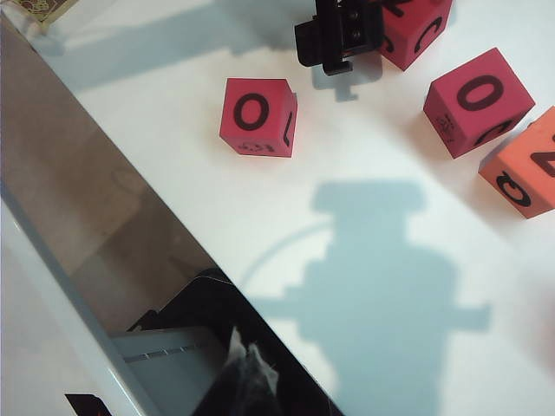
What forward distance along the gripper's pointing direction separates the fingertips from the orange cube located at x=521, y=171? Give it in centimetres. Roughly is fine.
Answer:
About 18cm.
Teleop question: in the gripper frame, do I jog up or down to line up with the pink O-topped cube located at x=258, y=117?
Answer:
The gripper should go down.
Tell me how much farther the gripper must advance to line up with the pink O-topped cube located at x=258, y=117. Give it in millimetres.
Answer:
Around 243mm to go.
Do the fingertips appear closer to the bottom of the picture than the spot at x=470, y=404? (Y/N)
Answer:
N.
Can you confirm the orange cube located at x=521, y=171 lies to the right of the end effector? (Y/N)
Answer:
Y
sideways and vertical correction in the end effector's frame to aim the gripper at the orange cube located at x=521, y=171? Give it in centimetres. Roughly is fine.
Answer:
The gripper should go 17cm right and 4cm down.
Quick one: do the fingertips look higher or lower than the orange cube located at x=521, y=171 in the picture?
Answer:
In the picture, the fingertips appear lower than the orange cube located at x=521, y=171.
